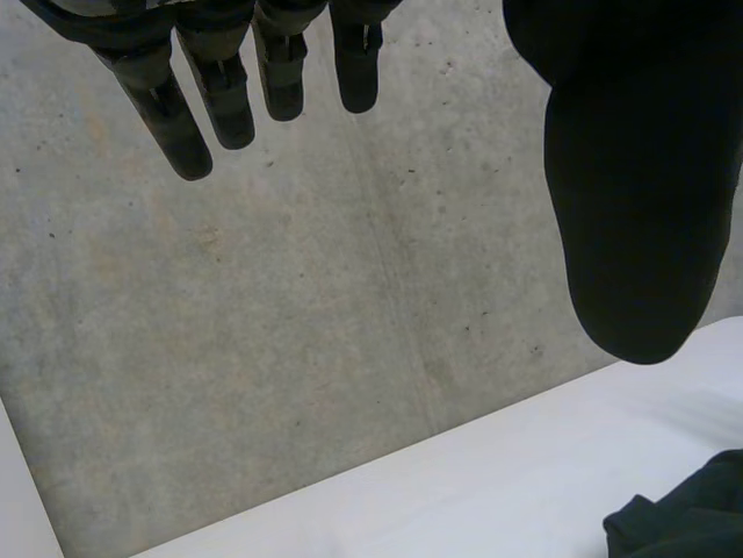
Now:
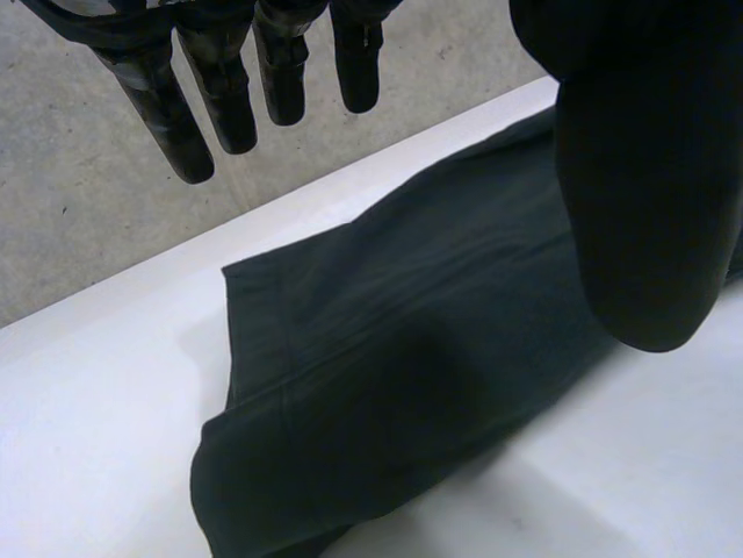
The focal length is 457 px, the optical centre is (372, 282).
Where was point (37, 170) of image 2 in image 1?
[287, 392]
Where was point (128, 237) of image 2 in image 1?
[338, 449]
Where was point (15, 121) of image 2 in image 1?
[282, 356]
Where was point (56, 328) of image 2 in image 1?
[281, 537]
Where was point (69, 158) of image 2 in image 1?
[310, 384]
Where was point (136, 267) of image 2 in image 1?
[342, 480]
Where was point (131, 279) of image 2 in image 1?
[339, 494]
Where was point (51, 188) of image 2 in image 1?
[292, 407]
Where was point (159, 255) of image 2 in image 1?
[361, 470]
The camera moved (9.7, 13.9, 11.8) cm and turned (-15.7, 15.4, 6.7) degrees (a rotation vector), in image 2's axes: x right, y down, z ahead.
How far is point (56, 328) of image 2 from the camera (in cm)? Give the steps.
In image 1: (281, 537)
Lens distortion: small
Without the rotation = (281, 537) rotated by (15.7, -15.4, -6.7) degrees = (185, 420)
Shift in x = 185 - 56 = 129 px
Pixels from centre = 185 - 372 = -187 px
Depth = (focal length × move right - pixels from centre × move ahead) / shift = (457 × 9.7 - (-187) × 11.8) / 129 = (4432.9 - (-2206.6)) / 129 = 6639.5 / 129 = 51.5 cm
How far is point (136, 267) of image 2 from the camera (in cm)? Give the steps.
In image 1: (342, 480)
Lens distortion: small
Without the rotation = (342, 480) rotated by (15.7, -15.4, -6.7) degrees = (236, 358)
Shift in x = 236 - 136 = 100 px
Pixels from centre = 236 - 372 = -136 px
Depth = (focal length × move right - pixels from centre × move ahead) / shift = (457 × 9.7 - (-136) × 11.8) / 100 = (4432.9 - (-1604.8)) / 100 = 6037.7 / 100 = 60.4 cm
